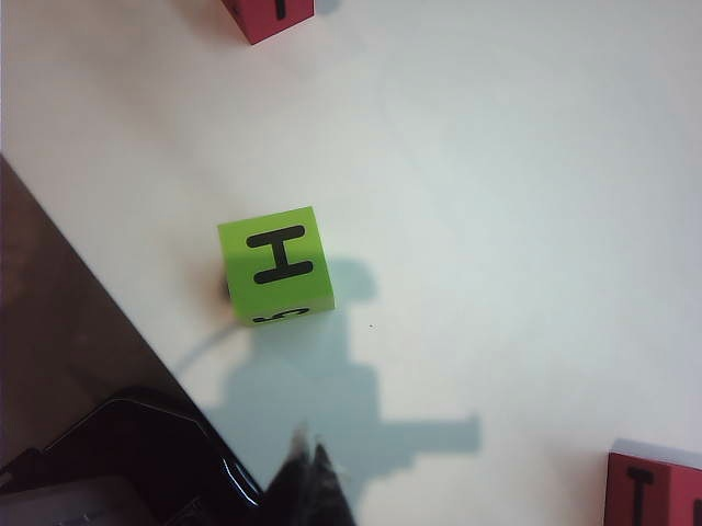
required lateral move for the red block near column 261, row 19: left
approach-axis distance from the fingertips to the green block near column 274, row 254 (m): 0.16
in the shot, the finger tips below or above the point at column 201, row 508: above
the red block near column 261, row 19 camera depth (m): 0.33
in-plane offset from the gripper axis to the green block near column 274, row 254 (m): 0.04 to the left, 0.05 down
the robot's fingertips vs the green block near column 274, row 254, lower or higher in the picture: lower
